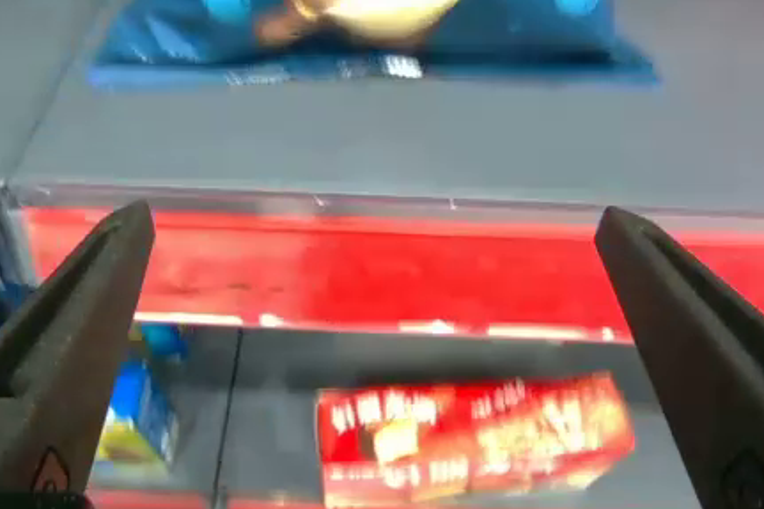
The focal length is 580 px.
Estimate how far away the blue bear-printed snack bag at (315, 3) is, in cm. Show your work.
Physical span: about 16.5 cm
Edge pixels: (130, 3), (610, 3)
Span in pixels = 610 - 130 = 480 px
Distance = focal length * physical span / span in pixels = 580 * 16.5 / 480 = 19.9 cm
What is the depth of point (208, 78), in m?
0.221
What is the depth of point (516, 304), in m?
0.198
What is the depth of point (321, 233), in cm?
18.6
